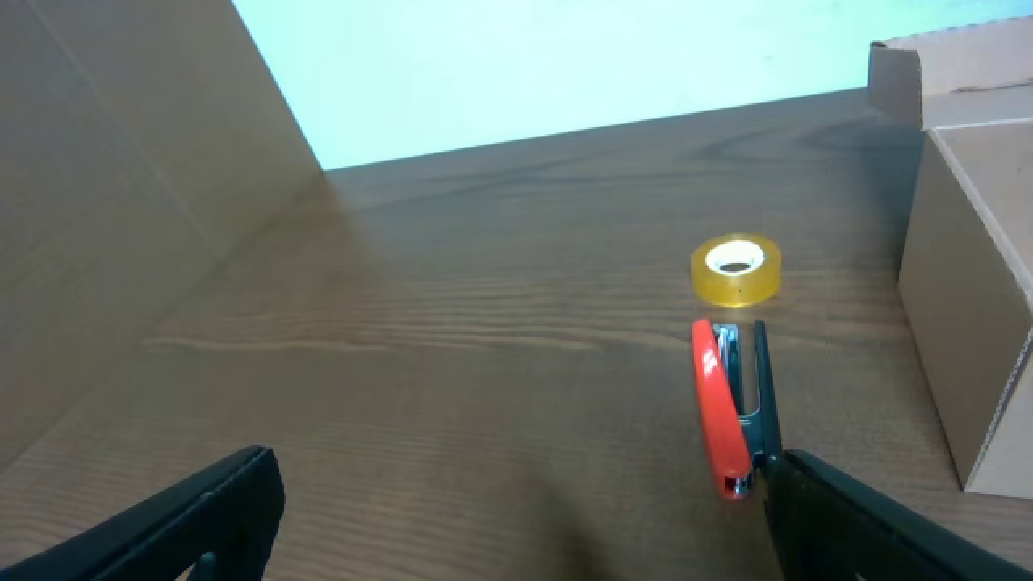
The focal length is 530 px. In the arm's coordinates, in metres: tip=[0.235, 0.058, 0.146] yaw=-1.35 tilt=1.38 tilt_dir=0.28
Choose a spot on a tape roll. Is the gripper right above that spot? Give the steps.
Tape roll: at (736, 260)
Going straight down, the gripper lands: below the image
Offset right in the image ≈ 0.109 m
Offset up in the image ≈ 0.231 m
Image right, in the arm's axes = (cos(yaw), sin(yaw)) = (cos(-1.35), sin(-1.35)) = (0.219, -0.976)
Image up, in the arm's axes = (-sin(yaw), cos(yaw)) = (0.976, 0.219)
Move = offset right * image right + offset up * image up = 0.109 * (0.219, -0.976) + 0.231 * (0.976, 0.219) = (0.249, -0.056) m
New position = tip + move = (0.235, 0.058) + (0.249, -0.056) = (0.484, 0.002) m
Distance to move = sqrt(0.249^2 + (-0.056)^2) = 0.255 m
Lined up (within 0.02 m)? 0.255 >= 0.02, so no
